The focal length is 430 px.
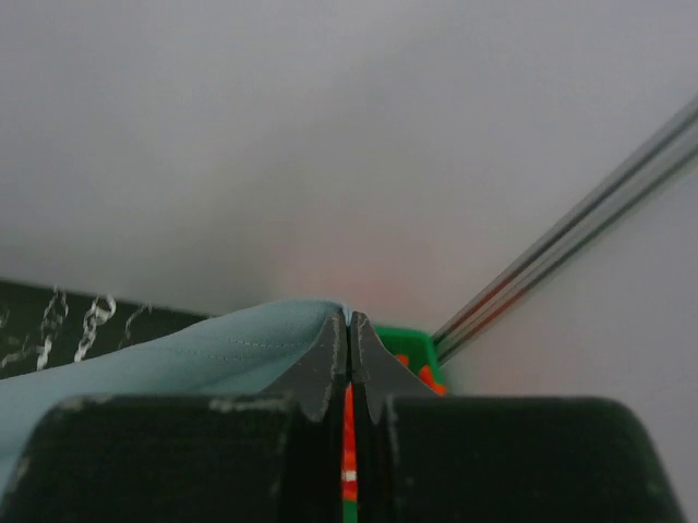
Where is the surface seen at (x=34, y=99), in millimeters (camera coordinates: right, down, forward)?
(-237, -124, 313)

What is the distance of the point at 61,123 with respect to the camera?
0.330 metres

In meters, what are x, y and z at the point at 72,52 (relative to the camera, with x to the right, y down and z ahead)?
(-0.191, -0.145, 0.287)

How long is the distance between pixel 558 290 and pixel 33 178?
0.510m

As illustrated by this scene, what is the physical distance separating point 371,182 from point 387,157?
3.1 cm

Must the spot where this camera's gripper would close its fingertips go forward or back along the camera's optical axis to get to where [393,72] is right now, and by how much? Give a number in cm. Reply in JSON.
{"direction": "forward", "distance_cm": 15.6}

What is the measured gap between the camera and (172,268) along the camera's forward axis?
18.80 inches

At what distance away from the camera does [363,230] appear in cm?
43.8

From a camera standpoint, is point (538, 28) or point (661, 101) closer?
point (538, 28)

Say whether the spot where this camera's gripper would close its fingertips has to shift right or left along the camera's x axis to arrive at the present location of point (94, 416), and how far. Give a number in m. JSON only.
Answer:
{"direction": "left", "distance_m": 0.018}

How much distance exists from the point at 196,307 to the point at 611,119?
48.5cm

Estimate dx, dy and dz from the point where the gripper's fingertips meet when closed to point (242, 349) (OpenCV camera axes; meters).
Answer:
(-0.046, 0.016, 0.034)

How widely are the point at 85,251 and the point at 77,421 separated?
49.5cm

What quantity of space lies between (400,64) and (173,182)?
0.724 feet

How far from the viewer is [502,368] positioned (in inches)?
19.35

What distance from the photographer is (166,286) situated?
50.4cm

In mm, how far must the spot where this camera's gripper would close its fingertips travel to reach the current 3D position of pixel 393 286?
371

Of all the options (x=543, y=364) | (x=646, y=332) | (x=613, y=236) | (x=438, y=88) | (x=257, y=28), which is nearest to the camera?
(x=257, y=28)

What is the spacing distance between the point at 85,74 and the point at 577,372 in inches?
18.66

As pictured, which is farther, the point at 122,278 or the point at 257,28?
the point at 122,278

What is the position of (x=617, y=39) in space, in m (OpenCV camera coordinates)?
(0.182, -0.156, 0.290)

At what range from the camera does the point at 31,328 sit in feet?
1.526

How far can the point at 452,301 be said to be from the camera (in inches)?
21.54

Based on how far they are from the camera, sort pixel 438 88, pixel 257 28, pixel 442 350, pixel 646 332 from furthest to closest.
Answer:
pixel 442 350
pixel 646 332
pixel 438 88
pixel 257 28

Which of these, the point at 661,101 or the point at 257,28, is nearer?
the point at 257,28

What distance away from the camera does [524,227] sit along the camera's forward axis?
1.444 feet

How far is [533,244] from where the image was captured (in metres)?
0.460
